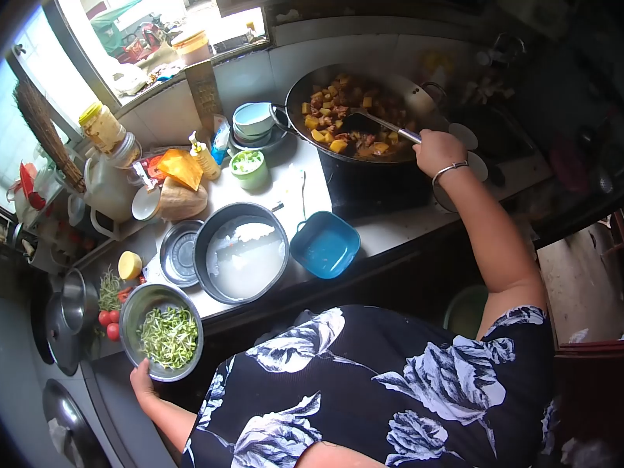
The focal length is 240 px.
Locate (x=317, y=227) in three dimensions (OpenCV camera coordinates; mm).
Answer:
(13, -17, 635)

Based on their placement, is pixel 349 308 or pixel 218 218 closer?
pixel 349 308

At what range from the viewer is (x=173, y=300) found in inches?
19.20

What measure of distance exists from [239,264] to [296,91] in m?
0.456

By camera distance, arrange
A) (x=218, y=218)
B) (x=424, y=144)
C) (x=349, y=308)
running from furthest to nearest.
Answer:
(x=218, y=218) → (x=424, y=144) → (x=349, y=308)

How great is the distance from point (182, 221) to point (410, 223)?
0.683 metres

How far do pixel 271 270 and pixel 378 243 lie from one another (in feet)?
0.965

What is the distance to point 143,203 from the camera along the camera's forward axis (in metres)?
0.665

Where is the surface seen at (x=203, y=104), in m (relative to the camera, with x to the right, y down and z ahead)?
(-0.340, -0.404, 0.616)

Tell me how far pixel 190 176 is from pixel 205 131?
0.654 feet

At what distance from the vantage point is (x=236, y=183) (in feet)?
2.416

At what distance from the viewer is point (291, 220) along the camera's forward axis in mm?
659

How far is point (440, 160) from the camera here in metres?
0.326

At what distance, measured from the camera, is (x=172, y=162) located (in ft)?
1.928

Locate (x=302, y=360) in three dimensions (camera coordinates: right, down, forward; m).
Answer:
(-0.012, 0.146, 0.250)

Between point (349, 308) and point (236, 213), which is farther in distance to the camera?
point (236, 213)

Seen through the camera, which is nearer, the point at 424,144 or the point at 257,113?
the point at 424,144

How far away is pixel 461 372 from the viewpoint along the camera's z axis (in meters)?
0.162

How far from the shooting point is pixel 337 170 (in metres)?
0.616

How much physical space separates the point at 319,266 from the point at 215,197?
0.404 meters

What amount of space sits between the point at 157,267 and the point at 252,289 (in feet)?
1.181

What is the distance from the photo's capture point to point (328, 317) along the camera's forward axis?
30.7cm

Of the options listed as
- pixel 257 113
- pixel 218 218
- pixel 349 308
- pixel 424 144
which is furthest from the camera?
pixel 257 113
